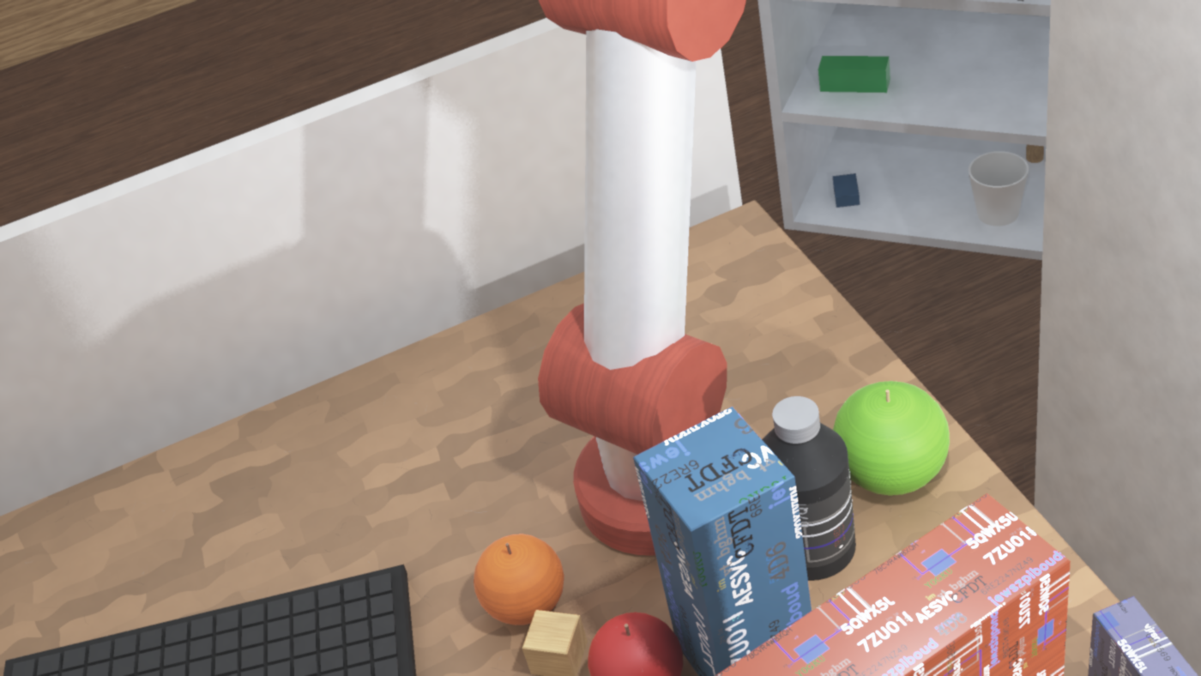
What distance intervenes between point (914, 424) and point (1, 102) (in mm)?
2558

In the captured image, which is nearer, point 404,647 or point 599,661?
point 599,661

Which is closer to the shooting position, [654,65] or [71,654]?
[654,65]

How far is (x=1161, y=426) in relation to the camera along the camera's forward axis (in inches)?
60.02

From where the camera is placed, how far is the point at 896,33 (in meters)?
2.348

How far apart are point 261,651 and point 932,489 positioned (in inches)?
19.47

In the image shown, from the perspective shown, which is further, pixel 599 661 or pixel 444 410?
pixel 444 410

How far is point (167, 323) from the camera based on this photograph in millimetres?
1282

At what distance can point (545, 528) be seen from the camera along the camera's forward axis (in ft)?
3.762

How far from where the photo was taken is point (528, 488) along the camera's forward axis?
3.869ft

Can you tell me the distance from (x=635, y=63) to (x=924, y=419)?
33.7 centimetres

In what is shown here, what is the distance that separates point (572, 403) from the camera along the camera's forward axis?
3.444 feet

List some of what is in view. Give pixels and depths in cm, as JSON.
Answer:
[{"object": "bottle", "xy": [817, 484], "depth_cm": 100.5}]

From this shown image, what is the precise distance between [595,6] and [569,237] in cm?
50.8

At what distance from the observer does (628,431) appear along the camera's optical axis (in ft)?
3.370

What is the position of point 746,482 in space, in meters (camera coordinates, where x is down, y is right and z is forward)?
(0.084, 0.085, 0.889)

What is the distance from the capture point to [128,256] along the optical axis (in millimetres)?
1229

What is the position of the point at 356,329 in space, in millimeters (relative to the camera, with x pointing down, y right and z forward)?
(-7, -217, 1366)
